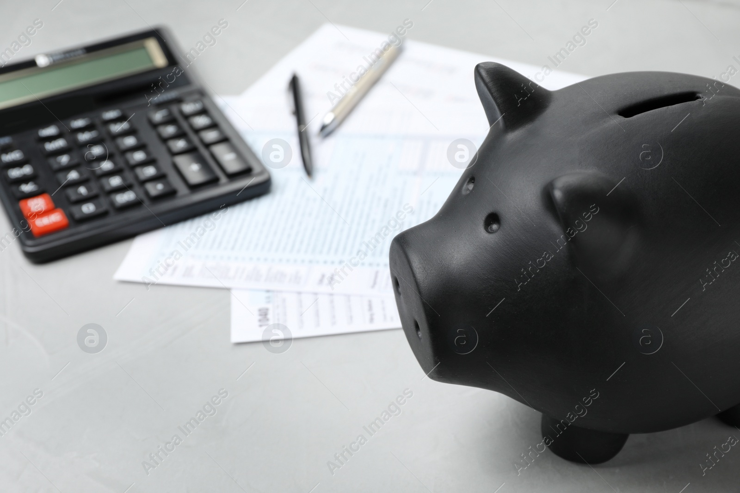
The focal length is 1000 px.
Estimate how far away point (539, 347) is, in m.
0.356
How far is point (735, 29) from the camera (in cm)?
68.2
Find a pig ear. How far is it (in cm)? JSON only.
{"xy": [597, 222], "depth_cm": 33.2}
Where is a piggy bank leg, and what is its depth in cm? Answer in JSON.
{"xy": [581, 442], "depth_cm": 39.7}
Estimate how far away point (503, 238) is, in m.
0.355
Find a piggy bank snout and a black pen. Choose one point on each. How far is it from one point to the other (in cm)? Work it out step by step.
Piggy bank snout: pixel (414, 294), depth ≈ 36.6 cm
Black pen: pixel (301, 125), depth ≈ 60.2 cm
Offset across the image ≈ 10.7 cm
Depth offset = 60.2 − 36.6 = 23.6 cm
Straight-line distance = √(offset across the image² + depth offset²) = √(10.7² + 23.6²) = 25.9 cm
